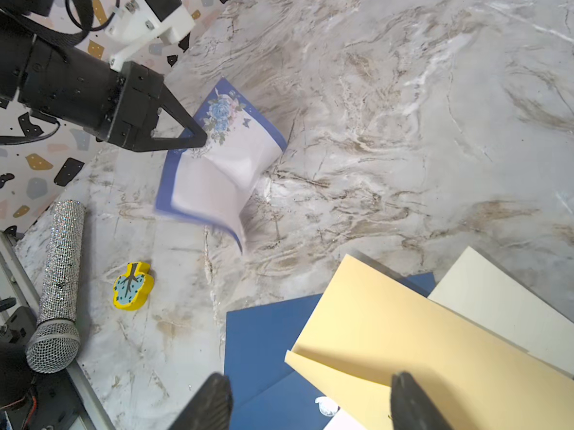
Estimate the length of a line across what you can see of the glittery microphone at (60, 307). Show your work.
Physical span ≈ 23.3 cm
Endpoints: (48, 373), (80, 202)
Apparent span = √((80 - 48)² + (373 - 202)²) = 174 px
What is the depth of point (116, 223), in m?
0.49
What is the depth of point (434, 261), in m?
0.32
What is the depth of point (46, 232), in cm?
53.6
